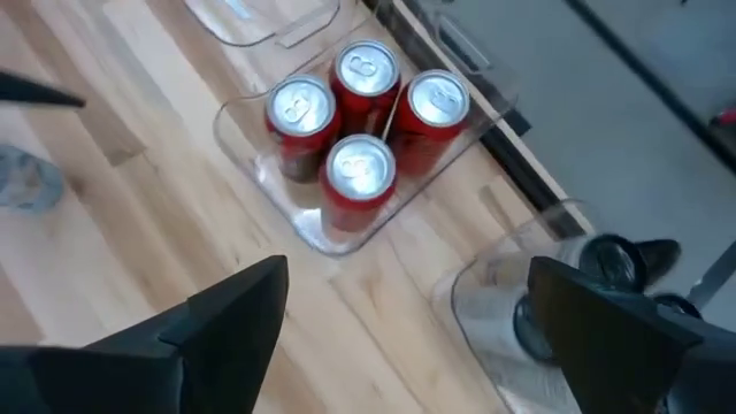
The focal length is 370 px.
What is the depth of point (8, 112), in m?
0.390
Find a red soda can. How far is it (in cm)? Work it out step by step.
Location: (363, 73)
Opposite edges: (331, 88), (399, 88)
Apparent span = 399 - 331 = 68 px
True span ≈ 5.7 cm
Distance = focal length * true span / apparent span = 370 * 5.7 / 68 = 31.0 cm
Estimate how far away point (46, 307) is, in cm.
35.4
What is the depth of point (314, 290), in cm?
38.8
